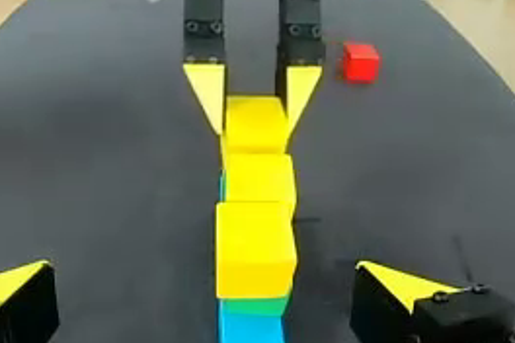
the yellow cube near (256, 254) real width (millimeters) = 29
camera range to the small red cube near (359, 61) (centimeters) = 40.2
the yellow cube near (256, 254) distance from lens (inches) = 5.8
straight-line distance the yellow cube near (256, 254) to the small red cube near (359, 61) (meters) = 0.306
